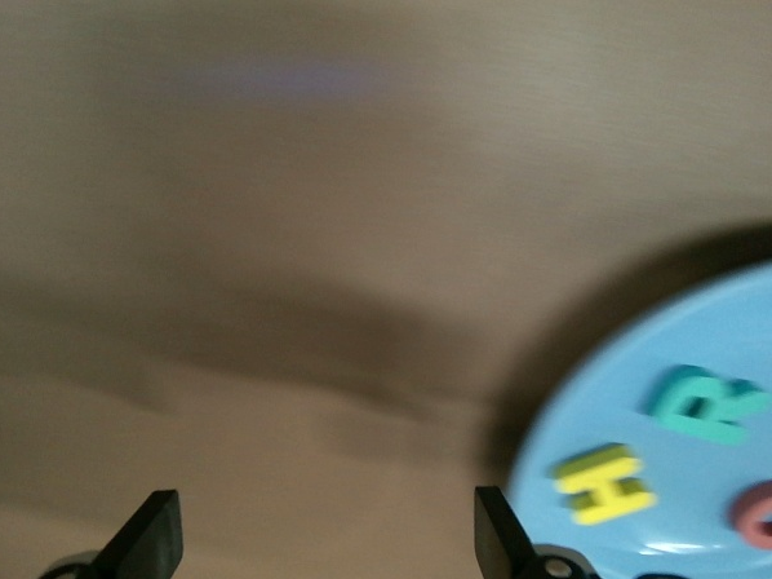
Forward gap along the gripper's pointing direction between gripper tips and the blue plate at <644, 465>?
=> I'd say 0.037 m.
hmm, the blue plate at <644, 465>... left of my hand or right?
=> My answer: right.
